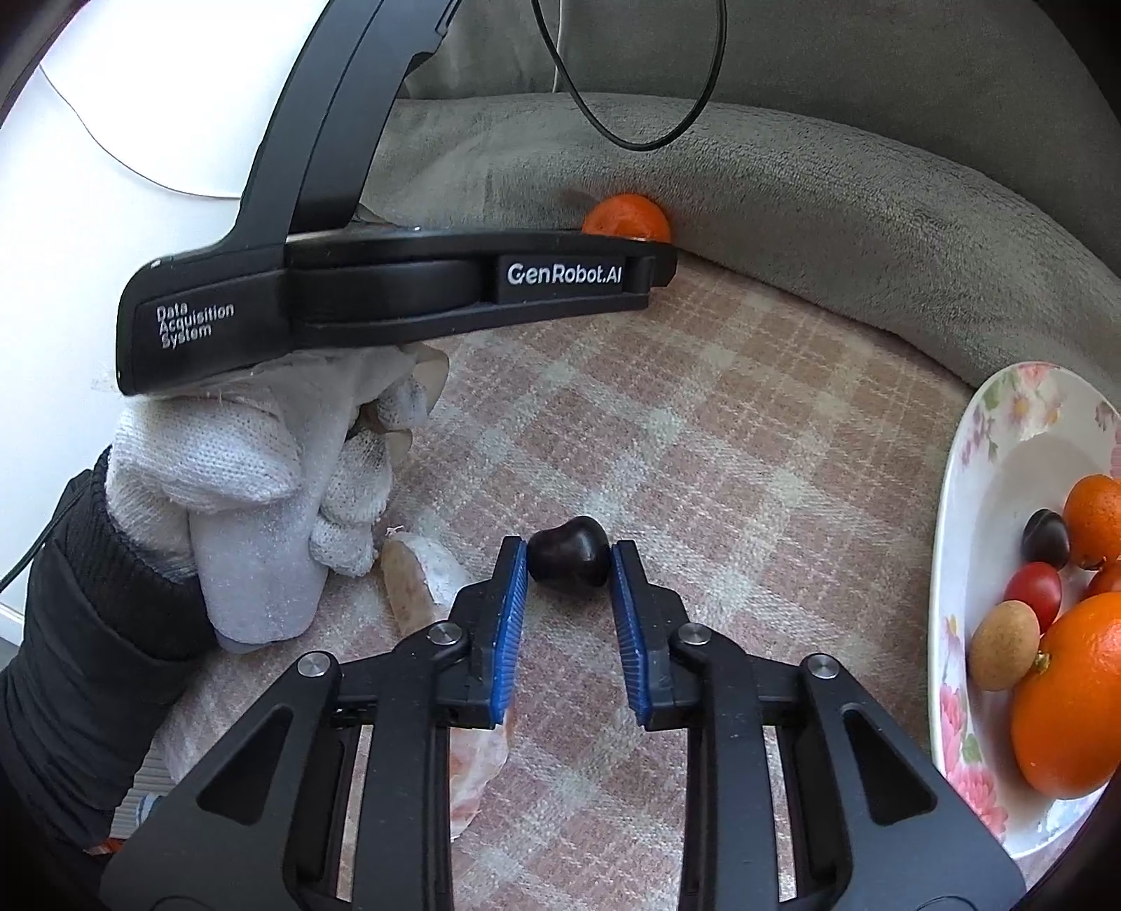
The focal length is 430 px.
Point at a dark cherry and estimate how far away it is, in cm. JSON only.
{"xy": [566, 558], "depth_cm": 11.7}
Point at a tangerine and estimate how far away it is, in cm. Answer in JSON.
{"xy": [632, 216], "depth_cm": 16.2}
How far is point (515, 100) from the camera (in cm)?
20.0
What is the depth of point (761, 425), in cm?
14.2
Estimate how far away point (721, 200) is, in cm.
15.0
